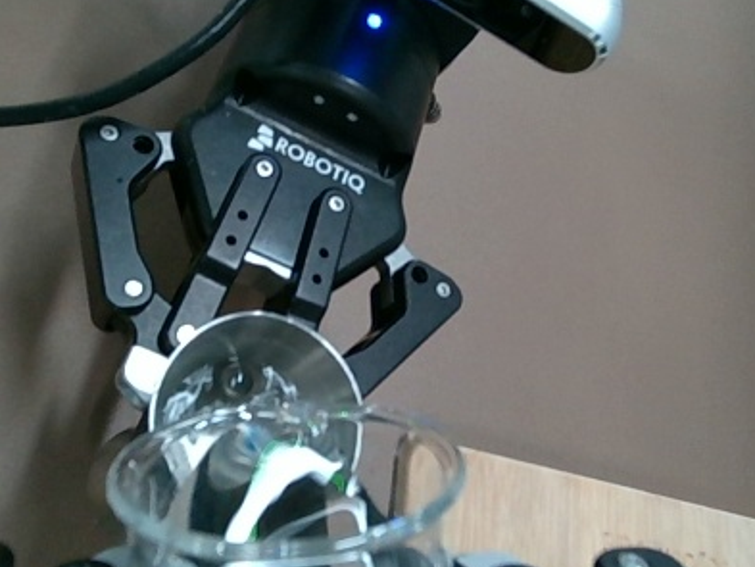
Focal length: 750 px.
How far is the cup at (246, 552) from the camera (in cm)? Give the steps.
Physical size ≈ 4.8 cm
Endpoints: (129, 552), (446, 552)
Size in the image = 446 − 129 = 317 px
Depth = focal length × physical size / size in the image = 750 × 4.8 / 317 = 11.4 cm
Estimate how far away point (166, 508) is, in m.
0.132
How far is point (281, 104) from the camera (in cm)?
21.8
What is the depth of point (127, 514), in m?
0.113
